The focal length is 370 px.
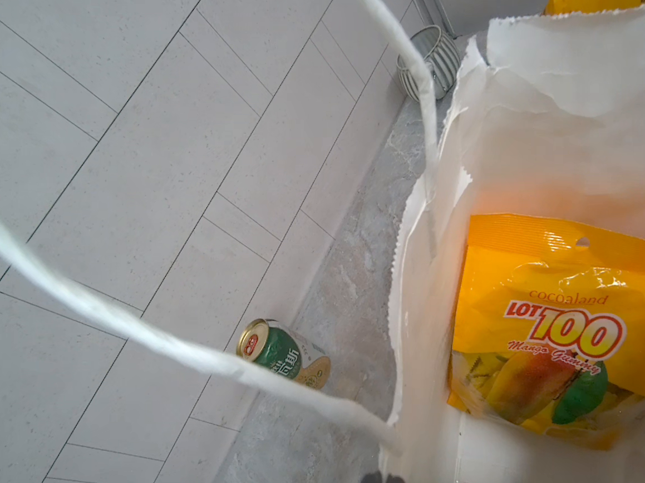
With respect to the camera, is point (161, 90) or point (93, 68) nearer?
point (93, 68)

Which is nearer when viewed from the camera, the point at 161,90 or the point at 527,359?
the point at 527,359

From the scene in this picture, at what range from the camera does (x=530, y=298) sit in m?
0.201

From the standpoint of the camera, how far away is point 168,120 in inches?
20.14

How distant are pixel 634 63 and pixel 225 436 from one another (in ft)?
2.055

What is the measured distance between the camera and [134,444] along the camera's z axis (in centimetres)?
51.0

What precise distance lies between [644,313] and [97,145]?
1.738 feet

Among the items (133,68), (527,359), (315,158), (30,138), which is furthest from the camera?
(315,158)

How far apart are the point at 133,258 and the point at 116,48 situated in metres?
0.222

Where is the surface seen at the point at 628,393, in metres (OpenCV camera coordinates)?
(0.179, 0.083, 0.187)

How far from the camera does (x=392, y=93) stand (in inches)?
28.81

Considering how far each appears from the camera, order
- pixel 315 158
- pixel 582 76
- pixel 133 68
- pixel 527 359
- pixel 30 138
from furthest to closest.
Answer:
pixel 315 158, pixel 133 68, pixel 30 138, pixel 527 359, pixel 582 76

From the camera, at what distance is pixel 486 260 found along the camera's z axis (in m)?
0.210

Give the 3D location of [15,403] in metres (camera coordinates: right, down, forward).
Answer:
(-0.324, 0.166, 0.441)

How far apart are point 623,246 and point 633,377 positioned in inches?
2.99

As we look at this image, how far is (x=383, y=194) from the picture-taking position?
24.34 inches

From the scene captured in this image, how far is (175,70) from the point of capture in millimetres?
512

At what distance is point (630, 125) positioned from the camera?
158mm

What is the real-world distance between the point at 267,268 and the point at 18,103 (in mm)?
321

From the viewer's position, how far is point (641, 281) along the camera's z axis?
17.7 centimetres

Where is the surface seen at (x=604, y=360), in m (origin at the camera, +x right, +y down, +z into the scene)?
(0.163, 0.064, 0.189)

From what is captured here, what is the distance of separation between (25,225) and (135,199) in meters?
0.104

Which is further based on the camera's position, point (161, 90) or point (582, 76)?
point (161, 90)
